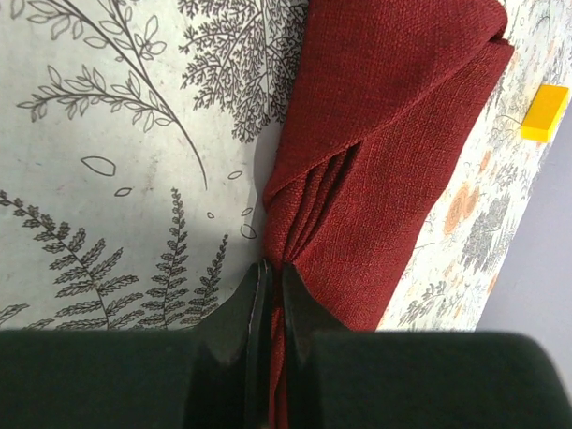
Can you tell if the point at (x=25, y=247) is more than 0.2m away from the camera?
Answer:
no
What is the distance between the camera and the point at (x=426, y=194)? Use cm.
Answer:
Looks like 16.2cm.
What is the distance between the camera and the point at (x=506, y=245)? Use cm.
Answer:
I'd say 60.6cm.
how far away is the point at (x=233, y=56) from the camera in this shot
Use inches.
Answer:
Looks like 4.3in.
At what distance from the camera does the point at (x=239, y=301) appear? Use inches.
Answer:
The depth is 4.0in.
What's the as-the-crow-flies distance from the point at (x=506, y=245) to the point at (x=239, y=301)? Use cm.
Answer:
61.0cm or so.
